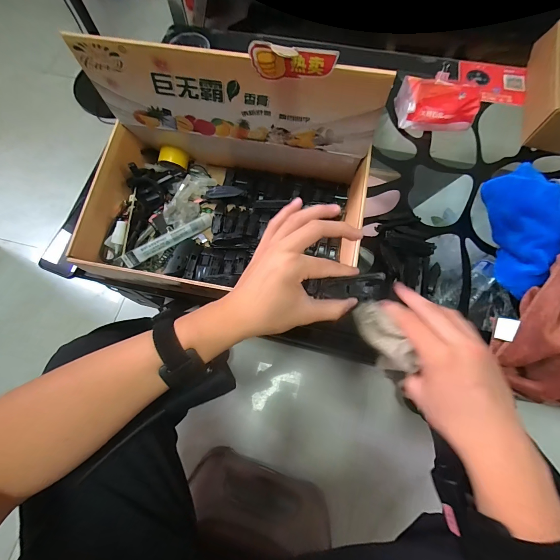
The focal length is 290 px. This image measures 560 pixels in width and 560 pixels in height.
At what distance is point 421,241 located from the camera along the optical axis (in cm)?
50.4

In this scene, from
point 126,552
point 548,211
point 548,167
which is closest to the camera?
point 126,552

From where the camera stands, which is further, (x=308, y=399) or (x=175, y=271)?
(x=308, y=399)

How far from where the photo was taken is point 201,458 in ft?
2.524

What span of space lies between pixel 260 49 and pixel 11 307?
3.839ft

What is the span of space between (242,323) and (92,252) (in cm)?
36.3

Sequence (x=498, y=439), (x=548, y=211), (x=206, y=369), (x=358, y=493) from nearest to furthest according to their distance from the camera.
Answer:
(x=498, y=439) → (x=206, y=369) → (x=548, y=211) → (x=358, y=493)

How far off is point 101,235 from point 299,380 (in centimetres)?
66.6

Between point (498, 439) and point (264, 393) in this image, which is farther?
point (264, 393)

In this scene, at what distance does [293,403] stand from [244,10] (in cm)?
190.0

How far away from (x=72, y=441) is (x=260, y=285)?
0.640 ft

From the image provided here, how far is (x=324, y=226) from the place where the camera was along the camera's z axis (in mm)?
275

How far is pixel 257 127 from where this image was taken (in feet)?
1.451

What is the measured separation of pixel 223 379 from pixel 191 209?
0.350m

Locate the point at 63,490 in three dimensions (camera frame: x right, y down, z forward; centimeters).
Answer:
(-20.0, 19.4, 26.6)

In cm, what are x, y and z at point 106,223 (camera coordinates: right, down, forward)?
(-29.5, -9.6, 49.0)

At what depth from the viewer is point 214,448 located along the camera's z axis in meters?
0.788

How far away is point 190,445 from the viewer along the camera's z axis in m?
0.767

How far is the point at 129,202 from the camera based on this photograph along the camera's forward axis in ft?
1.694

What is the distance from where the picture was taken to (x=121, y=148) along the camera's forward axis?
1.650 feet

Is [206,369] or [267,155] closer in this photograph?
[206,369]

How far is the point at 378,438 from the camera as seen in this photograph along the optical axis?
830mm

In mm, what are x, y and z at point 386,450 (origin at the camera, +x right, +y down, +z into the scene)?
(302, 481, 816)
